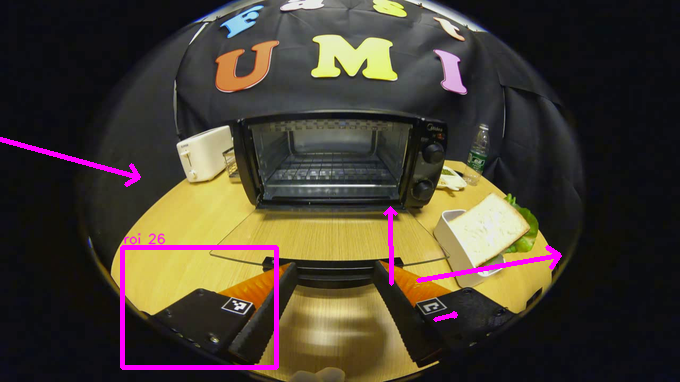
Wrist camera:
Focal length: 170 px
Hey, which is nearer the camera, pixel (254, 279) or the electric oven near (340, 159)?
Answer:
pixel (254, 279)
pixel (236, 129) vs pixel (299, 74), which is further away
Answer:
pixel (299, 74)
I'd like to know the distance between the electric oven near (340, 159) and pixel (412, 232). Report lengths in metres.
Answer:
0.262
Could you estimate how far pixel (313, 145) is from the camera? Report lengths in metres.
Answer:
0.441
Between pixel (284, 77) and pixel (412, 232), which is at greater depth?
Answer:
pixel (284, 77)
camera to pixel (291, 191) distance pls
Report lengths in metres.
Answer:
0.291
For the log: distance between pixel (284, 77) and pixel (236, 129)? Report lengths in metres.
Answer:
0.466
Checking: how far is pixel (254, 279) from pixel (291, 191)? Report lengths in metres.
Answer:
0.206
